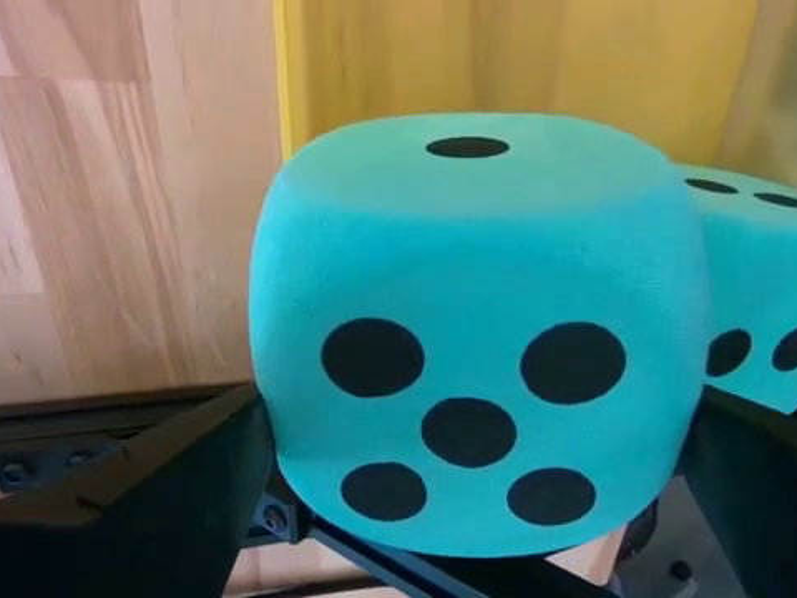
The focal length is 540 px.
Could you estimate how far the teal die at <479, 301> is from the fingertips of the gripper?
Around 33 mm to the teal die at <479, 301>.

